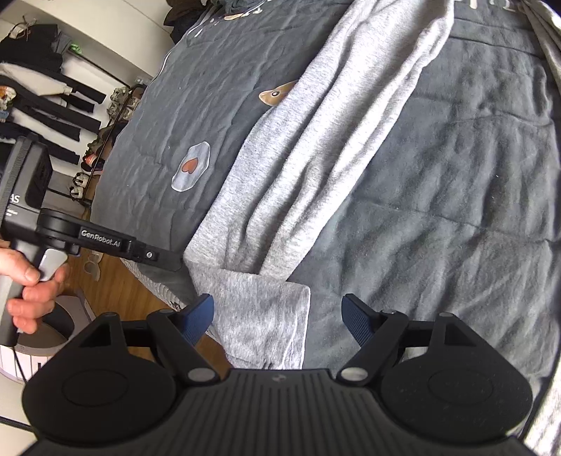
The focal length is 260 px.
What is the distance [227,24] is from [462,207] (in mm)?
540

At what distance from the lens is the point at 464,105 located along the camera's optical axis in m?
0.160

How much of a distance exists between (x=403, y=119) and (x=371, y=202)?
0.083 meters

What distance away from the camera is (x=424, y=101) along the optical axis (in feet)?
0.599

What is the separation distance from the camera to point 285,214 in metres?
0.231

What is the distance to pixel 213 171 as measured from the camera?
0.967 ft

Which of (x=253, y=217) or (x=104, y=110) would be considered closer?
(x=253, y=217)

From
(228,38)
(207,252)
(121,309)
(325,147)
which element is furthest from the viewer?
(121,309)

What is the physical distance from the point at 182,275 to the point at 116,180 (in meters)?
0.317

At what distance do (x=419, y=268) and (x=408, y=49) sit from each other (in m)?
0.217

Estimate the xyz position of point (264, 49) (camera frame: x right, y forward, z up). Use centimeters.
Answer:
(-1.9, 31.2, 27.3)

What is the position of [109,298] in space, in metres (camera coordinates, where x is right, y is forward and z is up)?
(-1.035, 1.334, -0.385)

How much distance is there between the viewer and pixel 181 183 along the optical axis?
1.058ft

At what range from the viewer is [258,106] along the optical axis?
0.926 ft

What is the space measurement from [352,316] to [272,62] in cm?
32.8

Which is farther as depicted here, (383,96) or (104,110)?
(104,110)

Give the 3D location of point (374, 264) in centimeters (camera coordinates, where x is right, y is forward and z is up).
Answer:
(7.1, 18.0, -2.1)

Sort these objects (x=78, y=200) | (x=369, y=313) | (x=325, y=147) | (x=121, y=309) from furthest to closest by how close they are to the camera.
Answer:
(x=78, y=200) → (x=121, y=309) → (x=325, y=147) → (x=369, y=313)

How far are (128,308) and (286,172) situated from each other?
1331 mm

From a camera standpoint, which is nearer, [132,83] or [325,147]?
[325,147]

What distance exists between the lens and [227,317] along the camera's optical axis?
19.6 cm

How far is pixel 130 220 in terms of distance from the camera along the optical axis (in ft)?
1.270

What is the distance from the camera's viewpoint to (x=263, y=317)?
0.607 ft
